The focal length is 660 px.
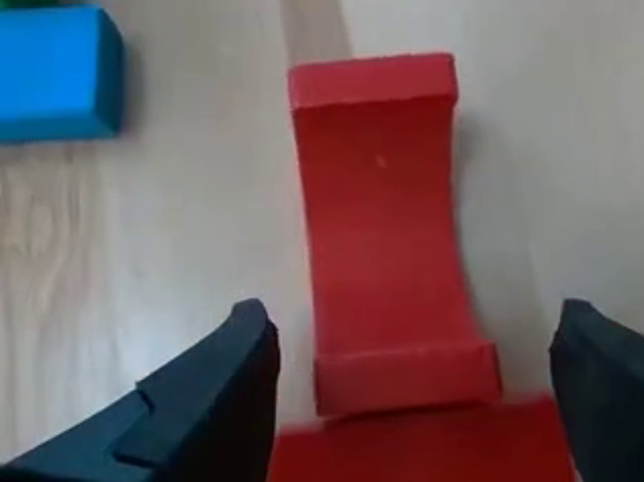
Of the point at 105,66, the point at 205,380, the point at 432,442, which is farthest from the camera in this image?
the point at 105,66

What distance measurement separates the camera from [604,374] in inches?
3.31

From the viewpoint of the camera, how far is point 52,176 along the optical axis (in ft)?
0.47

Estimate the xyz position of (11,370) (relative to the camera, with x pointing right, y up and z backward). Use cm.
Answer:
(-6.2, -2.6, -13.6)

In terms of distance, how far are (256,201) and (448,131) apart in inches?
1.75

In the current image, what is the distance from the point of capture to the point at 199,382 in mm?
77

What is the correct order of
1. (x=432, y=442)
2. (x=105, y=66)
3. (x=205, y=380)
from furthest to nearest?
1. (x=105, y=66)
2. (x=432, y=442)
3. (x=205, y=380)

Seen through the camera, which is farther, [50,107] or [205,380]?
[50,107]

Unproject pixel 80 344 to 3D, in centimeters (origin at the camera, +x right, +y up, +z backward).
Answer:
(-4.9, -2.1, -13.7)

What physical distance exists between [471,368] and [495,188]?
46 millimetres

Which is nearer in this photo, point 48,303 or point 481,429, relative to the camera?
point 481,429

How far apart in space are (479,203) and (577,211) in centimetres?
2.1

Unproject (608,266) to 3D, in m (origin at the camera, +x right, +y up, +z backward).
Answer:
(0.060, -0.005, -0.136)

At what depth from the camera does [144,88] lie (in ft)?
0.48

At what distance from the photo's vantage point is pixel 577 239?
0.451 feet

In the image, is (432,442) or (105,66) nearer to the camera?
(432,442)

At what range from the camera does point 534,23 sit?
0.15 meters

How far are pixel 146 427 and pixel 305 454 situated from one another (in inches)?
2.09

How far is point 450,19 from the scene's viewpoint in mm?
148

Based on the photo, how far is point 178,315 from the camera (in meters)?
0.14

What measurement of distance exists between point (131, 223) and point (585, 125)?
100mm

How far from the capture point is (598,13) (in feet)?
0.48

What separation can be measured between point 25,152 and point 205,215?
42 mm
